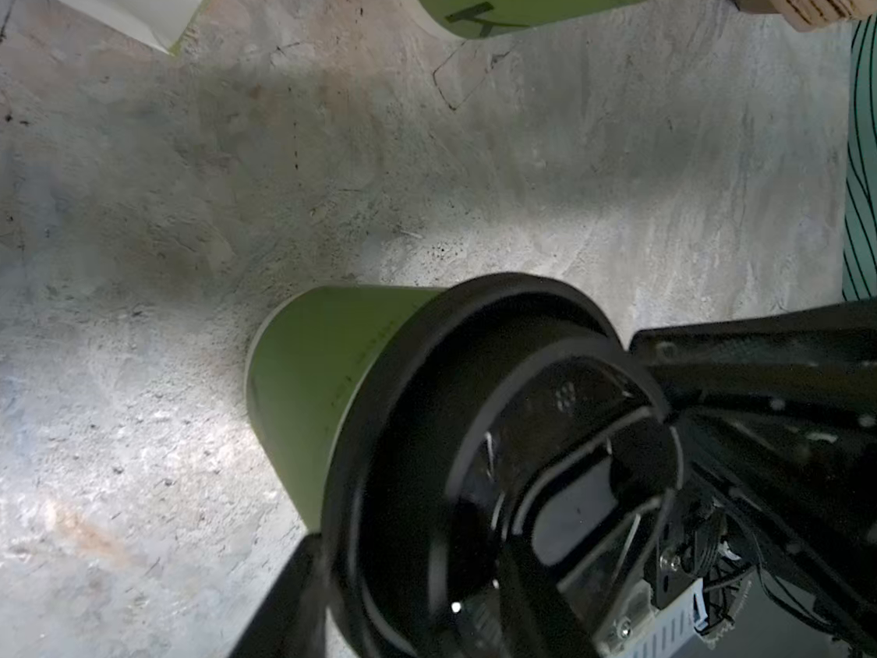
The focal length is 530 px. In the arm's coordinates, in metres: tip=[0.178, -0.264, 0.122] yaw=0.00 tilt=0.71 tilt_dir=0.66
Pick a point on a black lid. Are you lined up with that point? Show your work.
Black lid: at (504, 395)
Going straight down, the gripper lands at: (414, 552)
Error right in the picture ≈ 0.016 m
Error up in the picture ≈ 0.025 m
Picture right, in the arm's axes = (cos(yaw), sin(yaw)) = (cos(0.00), sin(0.00)) = (1.000, 0.000)
Picture up, in the arm's axes = (-sin(yaw), cos(yaw)) = (0.000, 1.000)
Move = error right · picture right + error up · picture up = 0.016 · (1.000, 0.000) + 0.025 · (0.000, 1.000) = (0.016, 0.025) m
Target = tip + move = (0.178, -0.264) + (0.016, 0.025) = (0.194, -0.239) m
Length of the move = √(0.016² + 0.025²) = 0.030 m
Lined up (within 0.02 m)? 0.030 ≥ 0.02, so no
